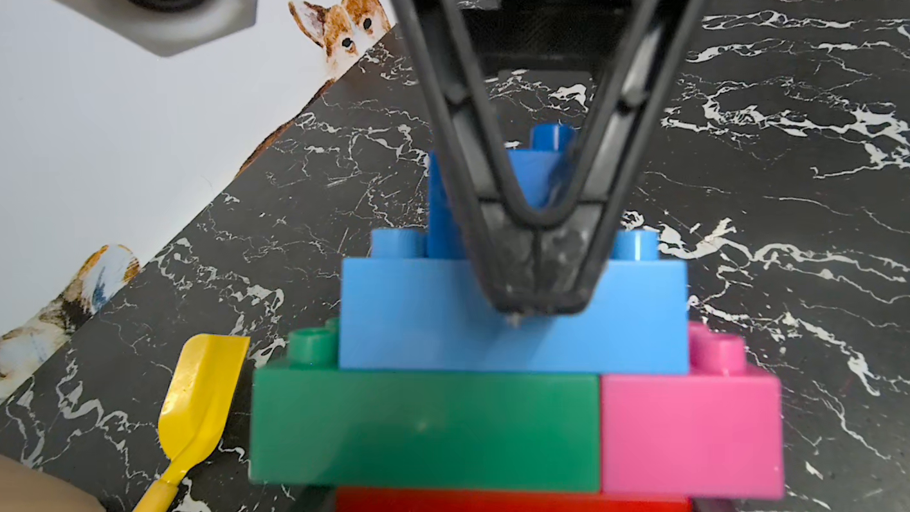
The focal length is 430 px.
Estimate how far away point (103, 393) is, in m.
0.378
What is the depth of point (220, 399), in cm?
32.5
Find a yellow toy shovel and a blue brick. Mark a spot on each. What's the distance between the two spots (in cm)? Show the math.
Yellow toy shovel: pixel (190, 420), depth ≈ 32.6 cm
Blue brick: pixel (421, 321), depth ≈ 7.6 cm
Gap across the image ≈ 26.0 cm
Depth gap = 32.6 - 7.6 = 25.0 cm
Straight-line distance = √(gap across the image² + depth gap²) = √(26.0² + 25.0²) = 36.1 cm
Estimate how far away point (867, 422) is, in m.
0.227
